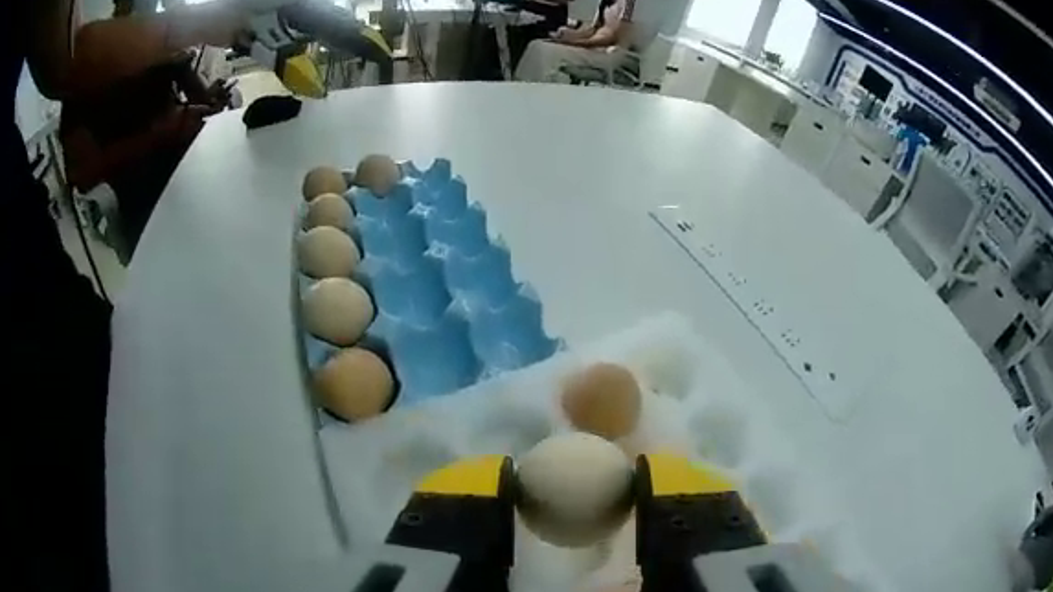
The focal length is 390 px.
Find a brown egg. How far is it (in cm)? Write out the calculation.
Location: (603, 398)
Endpoints: (563, 384), (639, 411)
Size in the image = sqrt((639 - 563)^2 + (411 - 384)^2) = 81 px
Real size: about 4.2 cm
Distance = focal length * real size / size in the image = 390 * 4.2 / 81 = 20.2 cm
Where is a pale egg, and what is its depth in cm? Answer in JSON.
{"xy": [574, 484], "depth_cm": 9.4}
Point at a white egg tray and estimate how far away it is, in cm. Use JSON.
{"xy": [763, 429], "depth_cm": 20.6}
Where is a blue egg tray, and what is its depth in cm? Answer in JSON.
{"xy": [452, 304], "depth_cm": 21.6}
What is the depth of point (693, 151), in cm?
62.2
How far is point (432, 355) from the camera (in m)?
0.204
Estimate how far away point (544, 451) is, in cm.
11.2
